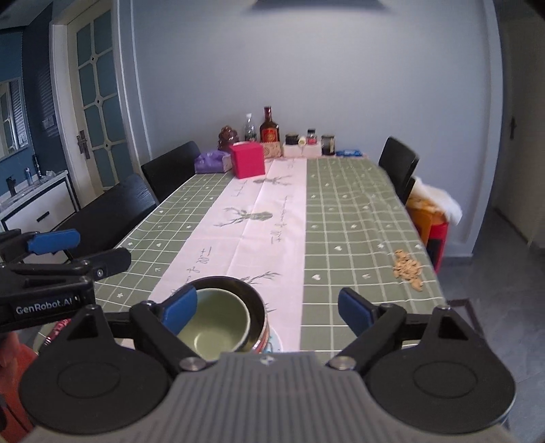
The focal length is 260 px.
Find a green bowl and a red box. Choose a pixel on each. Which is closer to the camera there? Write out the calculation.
Green bowl: at (218, 328), depth ≈ 29.6 cm
Red box: at (247, 154), depth ≈ 97.5 cm
Depths: 29.6 < 97.5
Closer to the camera: green bowl
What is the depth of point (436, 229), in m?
1.017
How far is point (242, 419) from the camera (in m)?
0.039
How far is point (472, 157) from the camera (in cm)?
110.7
